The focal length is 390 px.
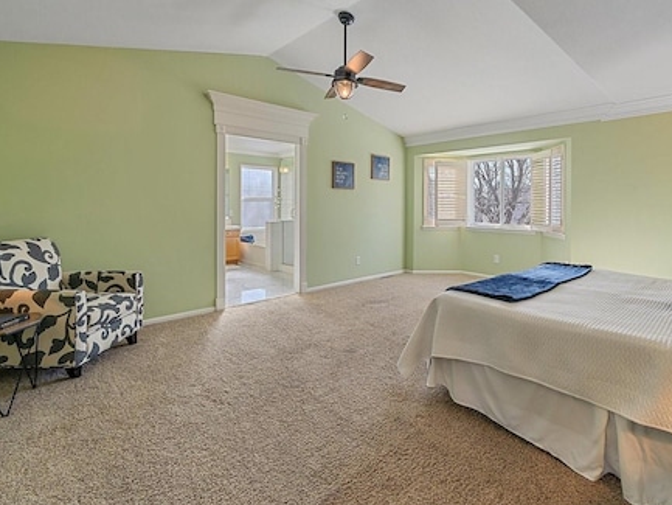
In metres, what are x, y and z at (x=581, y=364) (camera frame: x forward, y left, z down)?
(1.66, -1.13, 0.51)

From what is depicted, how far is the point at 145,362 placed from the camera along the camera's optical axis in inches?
132

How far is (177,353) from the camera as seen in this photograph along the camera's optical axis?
3517 millimetres

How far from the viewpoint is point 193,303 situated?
467 cm

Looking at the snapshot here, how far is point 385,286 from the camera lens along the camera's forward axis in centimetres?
581

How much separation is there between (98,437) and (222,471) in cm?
81

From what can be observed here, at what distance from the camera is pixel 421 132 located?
6239 mm

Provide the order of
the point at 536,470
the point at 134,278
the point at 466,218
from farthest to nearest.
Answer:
the point at 466,218 > the point at 134,278 > the point at 536,470

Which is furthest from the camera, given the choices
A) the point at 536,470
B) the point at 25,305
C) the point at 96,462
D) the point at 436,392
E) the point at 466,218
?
the point at 466,218

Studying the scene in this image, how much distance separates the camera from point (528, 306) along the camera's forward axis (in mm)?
2049

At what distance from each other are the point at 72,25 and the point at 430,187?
4974 millimetres

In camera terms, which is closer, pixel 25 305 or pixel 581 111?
pixel 25 305

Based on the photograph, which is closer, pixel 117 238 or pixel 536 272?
pixel 536 272

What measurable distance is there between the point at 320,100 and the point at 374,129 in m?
1.12

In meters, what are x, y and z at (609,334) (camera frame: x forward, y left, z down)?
(1.60, -1.23, 0.37)

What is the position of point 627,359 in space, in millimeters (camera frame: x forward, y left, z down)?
(1508, -1245, 456)

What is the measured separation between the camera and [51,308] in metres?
3.01

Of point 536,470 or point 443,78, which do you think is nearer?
point 536,470

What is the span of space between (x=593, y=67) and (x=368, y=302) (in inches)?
137

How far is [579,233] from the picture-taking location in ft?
14.6

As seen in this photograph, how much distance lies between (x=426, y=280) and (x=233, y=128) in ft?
11.6

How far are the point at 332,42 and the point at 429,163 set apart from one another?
298cm

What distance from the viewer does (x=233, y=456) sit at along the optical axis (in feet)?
6.76
